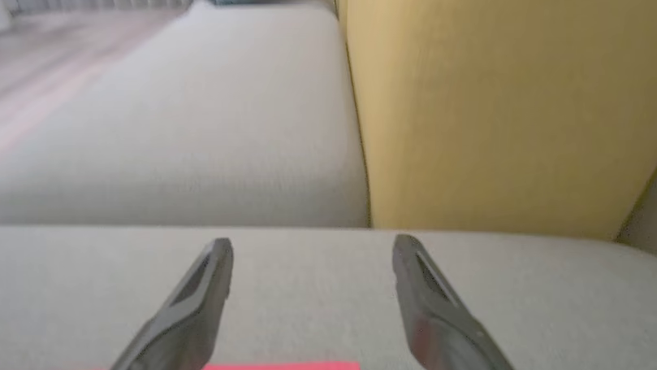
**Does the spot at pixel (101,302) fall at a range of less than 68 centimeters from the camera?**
yes

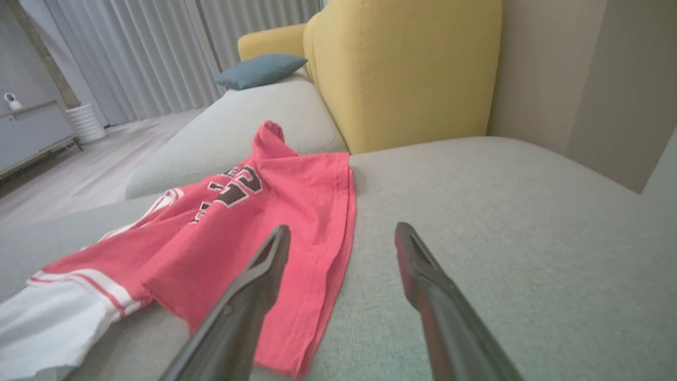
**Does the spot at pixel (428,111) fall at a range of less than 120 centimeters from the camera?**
yes

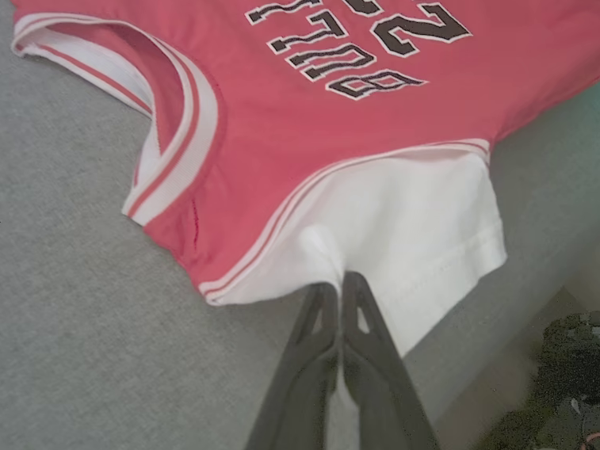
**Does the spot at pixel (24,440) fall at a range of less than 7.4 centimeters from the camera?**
no

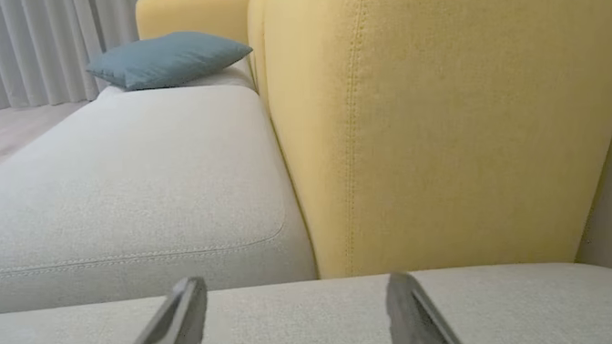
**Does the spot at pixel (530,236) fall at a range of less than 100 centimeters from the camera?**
yes

